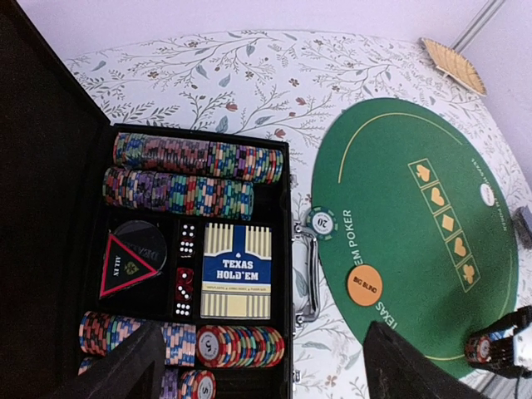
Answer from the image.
How far forward, along the gripper's axis, is the open case located at (50, 232) from the tips of the jaws? Use cm.
Answer: 10.0
Quick one: lateral offset from the jaws to the open case located at (50, 232)? Use cm. Count right as positive.
Answer: -18.4
